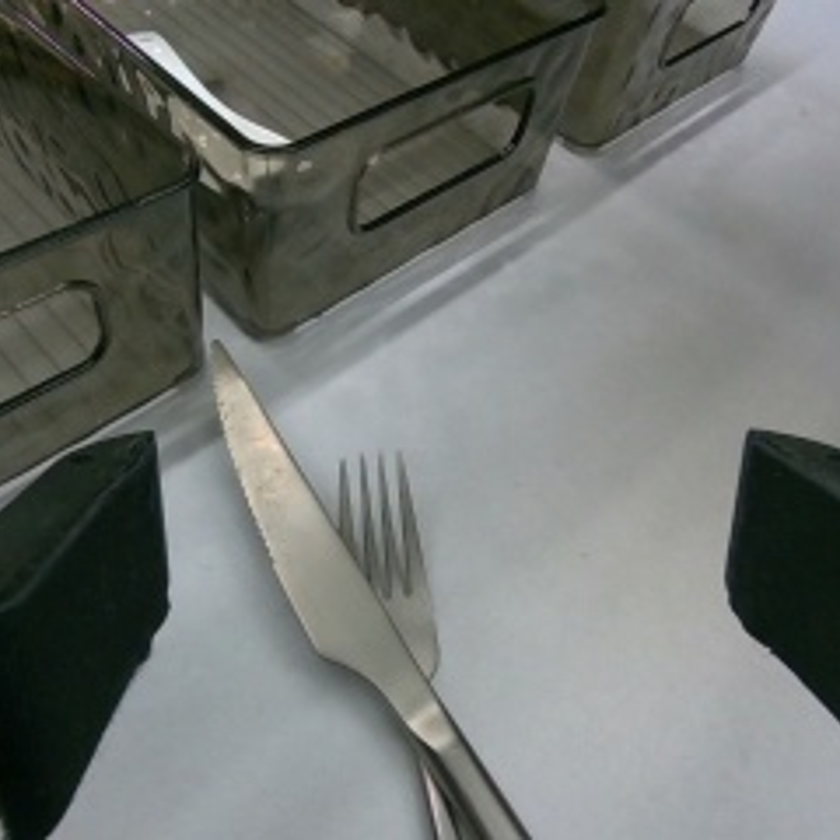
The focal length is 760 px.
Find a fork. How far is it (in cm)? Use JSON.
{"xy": [390, 568], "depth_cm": 21.4}
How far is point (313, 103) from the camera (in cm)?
33.2
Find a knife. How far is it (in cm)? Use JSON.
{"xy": [341, 610], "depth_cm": 19.2}
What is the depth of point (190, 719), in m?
0.186
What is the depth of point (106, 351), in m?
0.202
